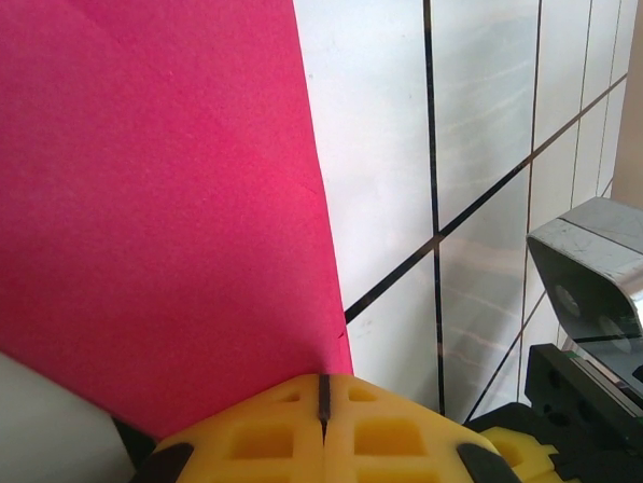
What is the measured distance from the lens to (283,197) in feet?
0.25

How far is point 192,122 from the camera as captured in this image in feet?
0.20

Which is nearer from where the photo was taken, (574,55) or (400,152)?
(400,152)

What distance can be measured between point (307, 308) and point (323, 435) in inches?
1.02

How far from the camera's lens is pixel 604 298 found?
0.10 metres

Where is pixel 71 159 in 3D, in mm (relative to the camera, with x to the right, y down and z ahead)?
(-30, -10, 50)

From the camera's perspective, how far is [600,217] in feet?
0.37

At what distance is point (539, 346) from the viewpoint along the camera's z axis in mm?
162

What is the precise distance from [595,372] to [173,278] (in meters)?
0.15

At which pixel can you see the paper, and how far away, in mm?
(137,194), 57 mm

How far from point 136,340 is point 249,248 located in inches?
0.90

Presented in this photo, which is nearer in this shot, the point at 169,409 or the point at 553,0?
the point at 169,409

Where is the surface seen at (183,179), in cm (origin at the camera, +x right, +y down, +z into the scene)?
(-2.0, -0.9, 6.2)

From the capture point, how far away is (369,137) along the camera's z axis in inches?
3.92

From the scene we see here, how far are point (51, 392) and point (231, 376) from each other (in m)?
0.03

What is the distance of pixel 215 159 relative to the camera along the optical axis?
0.214 ft

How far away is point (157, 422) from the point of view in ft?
0.21

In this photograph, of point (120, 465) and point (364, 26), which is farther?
point (364, 26)
